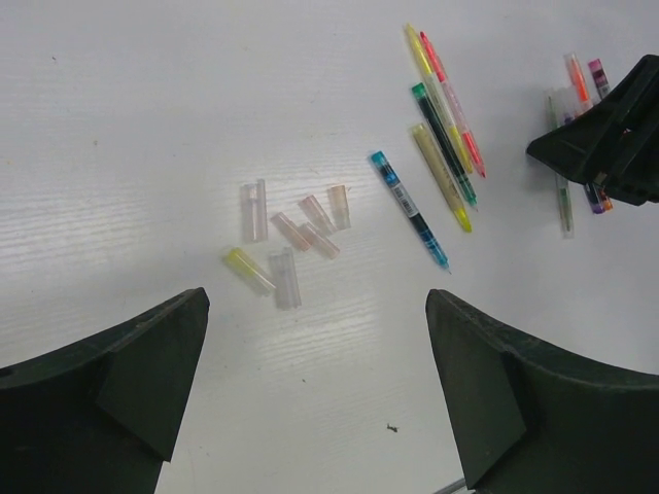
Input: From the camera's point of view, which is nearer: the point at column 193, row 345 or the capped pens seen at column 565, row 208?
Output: the point at column 193, row 345
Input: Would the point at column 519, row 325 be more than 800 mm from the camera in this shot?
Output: no
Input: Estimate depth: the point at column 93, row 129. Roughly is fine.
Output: approximately 24 cm
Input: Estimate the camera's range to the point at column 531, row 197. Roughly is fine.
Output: approximately 39 cm
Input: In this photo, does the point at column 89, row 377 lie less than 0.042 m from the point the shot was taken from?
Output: no
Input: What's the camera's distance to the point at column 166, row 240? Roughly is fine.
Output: approximately 26 cm
